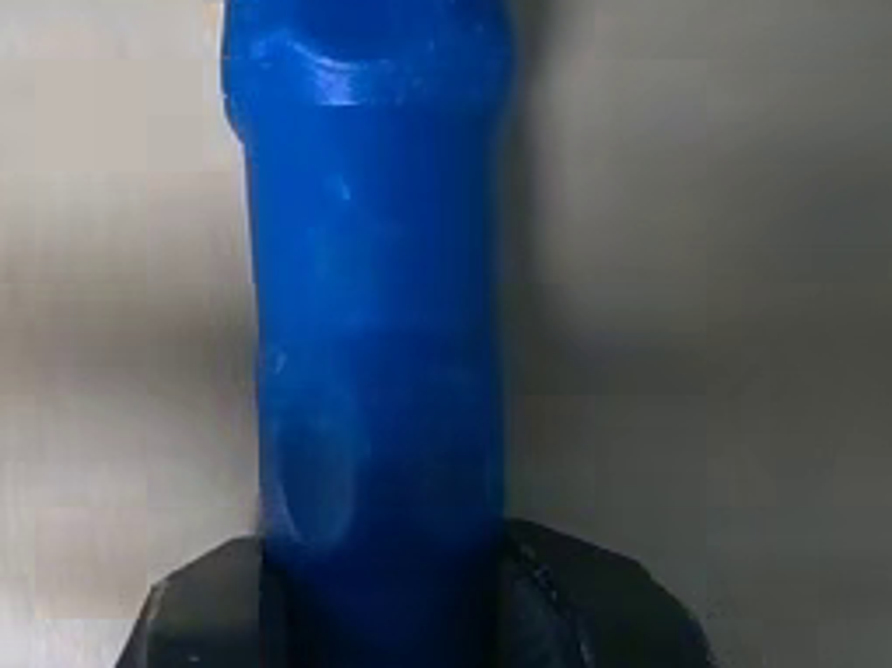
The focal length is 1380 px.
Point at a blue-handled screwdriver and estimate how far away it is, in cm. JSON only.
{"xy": [365, 239], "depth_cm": 9.1}
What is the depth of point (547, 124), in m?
0.113
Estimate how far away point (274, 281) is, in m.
0.096
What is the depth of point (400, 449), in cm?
8.9
